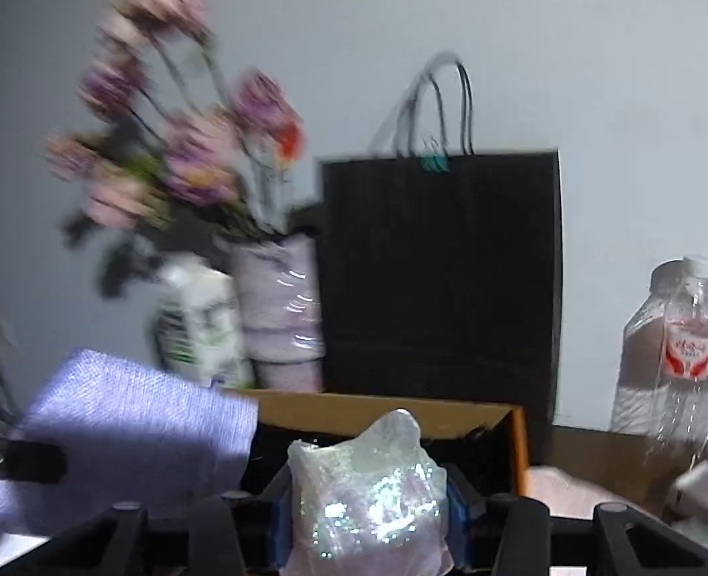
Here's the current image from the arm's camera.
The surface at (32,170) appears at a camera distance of 97.7 centimeters.
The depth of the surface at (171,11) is 32.2 centimeters.
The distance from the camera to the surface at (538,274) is 41.5 centimeters.
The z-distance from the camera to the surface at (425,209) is 47.2 centimeters.
